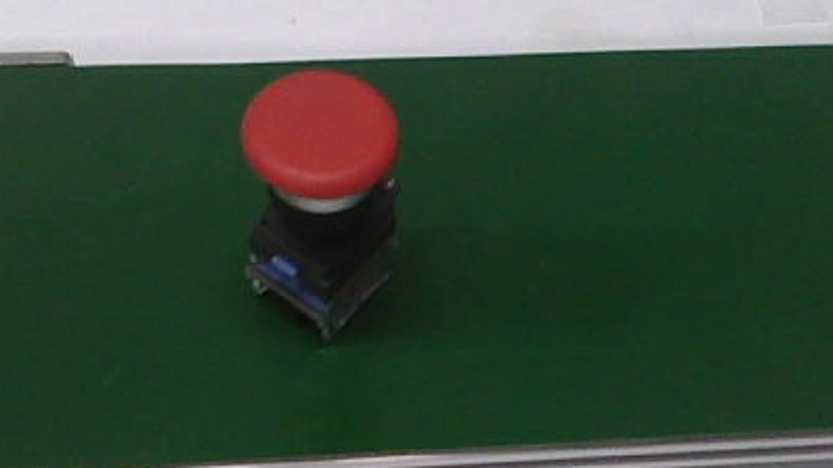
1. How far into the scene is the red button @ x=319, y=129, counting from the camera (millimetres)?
Roughly 253 millimetres.
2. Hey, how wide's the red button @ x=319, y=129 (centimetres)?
About 3.8 centimetres, judging by the image.
